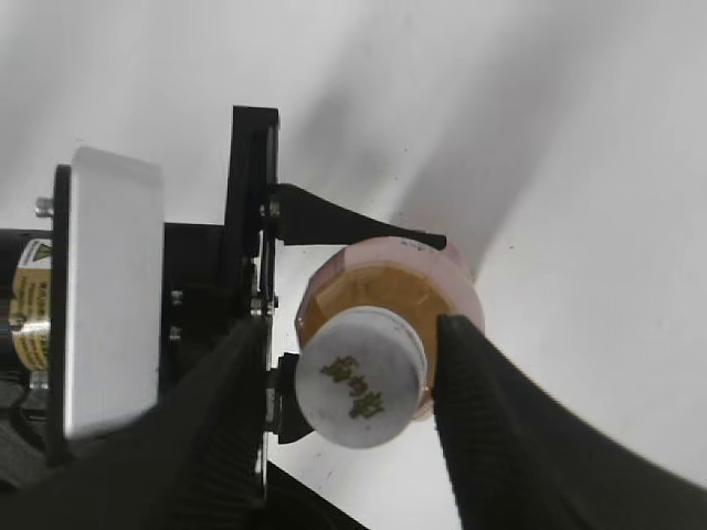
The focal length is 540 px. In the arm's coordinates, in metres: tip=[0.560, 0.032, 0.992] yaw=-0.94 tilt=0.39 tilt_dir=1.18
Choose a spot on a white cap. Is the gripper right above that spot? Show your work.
White cap: pixel (361, 369)
Spot straight below the gripper: (355, 351)
Gap right in the picture ≈ 0.001 m
Gap up in the picture ≈ -0.005 m
Picture right, in the arm's axes = (cos(yaw), sin(yaw)) = (cos(-0.94), sin(-0.94)) = (0.590, -0.808)
Picture up, in the arm's axes = (-sin(yaw), cos(yaw)) = (0.808, 0.590)
Move = gap right × picture right + gap up × picture up = 0.001 × (0.590, -0.808) + (-0.005) × (0.808, 0.590) = (-0.003, -0.004) m
Goal = tip + move = (0.560, 0.032) + (-0.003, -0.004) = (0.557, 0.028) m
Length of the move = √((-0.003)² + (-0.004)²) = 0.005 m
Lined up (within 0.02 m)? 0.005 < 0.02, so yes
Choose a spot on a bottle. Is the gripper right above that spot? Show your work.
Bottle: pixel (401, 295)
Spot straight below the gripper: (355, 351)
Gap right in the picture ≈ 0.006 m
Gap up in the picture ≈ 0.005 m
Picture right, in the arm's axes = (cos(yaw), sin(yaw)) = (cos(-0.94), sin(-0.94)) = (0.590, -0.808)
Picture up, in the arm's axes = (-sin(yaw), cos(yaw)) = (0.808, 0.590)
Move = gap right × picture right + gap up × picture up = 0.006 × (0.590, -0.808) + 0.005 × (0.808, 0.590) = (0.008, -0.002) m
Goal = tip + move = (0.560, 0.032) + (0.008, -0.002) = (0.568, 0.030) m
Length of the move = √(0.008² + (-0.002)²) = 0.008 m
Lined up (within 0.02 m)? 0.008 < 0.02, so yes
